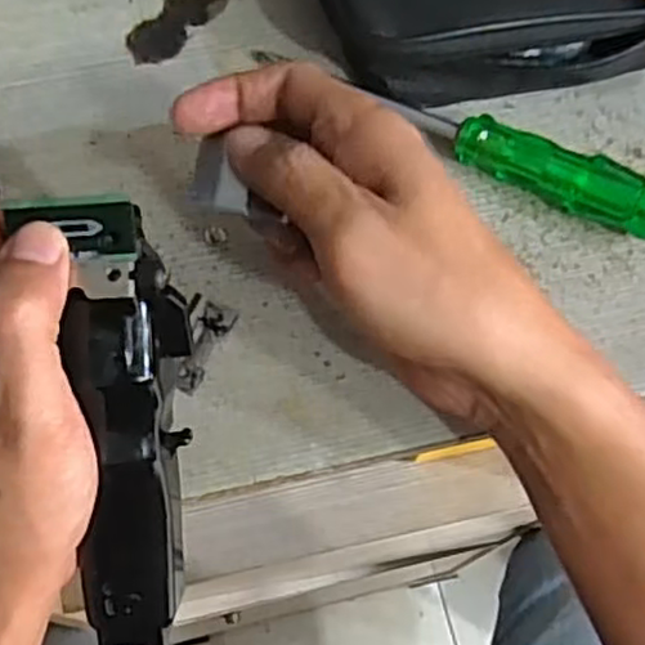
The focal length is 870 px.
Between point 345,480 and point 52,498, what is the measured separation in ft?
1.20

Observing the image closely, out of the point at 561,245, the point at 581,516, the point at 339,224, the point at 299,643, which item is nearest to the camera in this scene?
the point at 339,224

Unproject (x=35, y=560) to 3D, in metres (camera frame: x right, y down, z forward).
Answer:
(-0.091, 0.076, 0.272)

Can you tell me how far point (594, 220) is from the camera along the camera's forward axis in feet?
1.25

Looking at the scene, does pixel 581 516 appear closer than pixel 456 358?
No

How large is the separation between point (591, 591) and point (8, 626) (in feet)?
0.68

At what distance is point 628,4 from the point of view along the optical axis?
37.6 centimetres

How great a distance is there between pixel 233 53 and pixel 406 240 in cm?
18.9

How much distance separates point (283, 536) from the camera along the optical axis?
596 millimetres

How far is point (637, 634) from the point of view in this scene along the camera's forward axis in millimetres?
321

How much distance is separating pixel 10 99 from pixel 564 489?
292mm

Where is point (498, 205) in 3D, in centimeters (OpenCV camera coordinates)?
(7.7, -5.1, 38.8)

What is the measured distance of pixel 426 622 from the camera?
1.17m

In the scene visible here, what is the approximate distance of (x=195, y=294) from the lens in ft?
1.20

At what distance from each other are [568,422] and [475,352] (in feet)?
0.13

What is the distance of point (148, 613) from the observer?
315mm

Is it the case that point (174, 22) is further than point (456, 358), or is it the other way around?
point (174, 22)

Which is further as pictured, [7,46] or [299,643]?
[299,643]

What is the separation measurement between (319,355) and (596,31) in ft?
0.59

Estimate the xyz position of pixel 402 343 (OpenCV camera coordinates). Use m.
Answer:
(0.025, 0.007, 0.274)

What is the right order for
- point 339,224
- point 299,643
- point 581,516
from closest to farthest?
point 339,224, point 581,516, point 299,643

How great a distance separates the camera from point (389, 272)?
267 mm

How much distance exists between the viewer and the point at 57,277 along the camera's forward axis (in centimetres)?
26.2
